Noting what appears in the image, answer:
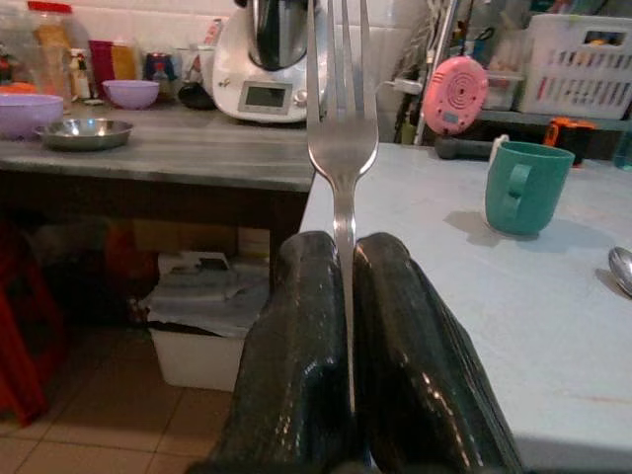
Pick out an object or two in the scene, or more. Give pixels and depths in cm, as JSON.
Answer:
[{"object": "fork", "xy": [340, 109], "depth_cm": 13.1}]

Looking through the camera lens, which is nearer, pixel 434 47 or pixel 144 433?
pixel 434 47

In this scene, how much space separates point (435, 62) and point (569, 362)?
716mm

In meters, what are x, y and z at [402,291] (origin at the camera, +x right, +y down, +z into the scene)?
(0.015, 0.011, 0.069)

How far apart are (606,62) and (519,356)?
0.823 meters

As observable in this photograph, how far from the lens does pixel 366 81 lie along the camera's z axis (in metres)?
0.133

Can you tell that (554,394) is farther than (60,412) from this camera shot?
No

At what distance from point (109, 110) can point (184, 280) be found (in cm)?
49.7

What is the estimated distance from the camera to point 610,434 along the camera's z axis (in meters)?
0.217

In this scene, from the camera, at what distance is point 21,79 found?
44.76 inches

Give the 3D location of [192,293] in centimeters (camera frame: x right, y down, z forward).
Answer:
(-33.1, 17.1, 107.5)

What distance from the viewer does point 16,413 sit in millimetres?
978

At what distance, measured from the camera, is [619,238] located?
47.3cm

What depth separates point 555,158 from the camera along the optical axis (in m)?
0.399

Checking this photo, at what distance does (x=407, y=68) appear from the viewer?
39.27 inches

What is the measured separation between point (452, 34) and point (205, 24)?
721mm

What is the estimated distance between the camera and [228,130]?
89.2 cm

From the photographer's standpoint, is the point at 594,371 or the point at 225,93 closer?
the point at 594,371
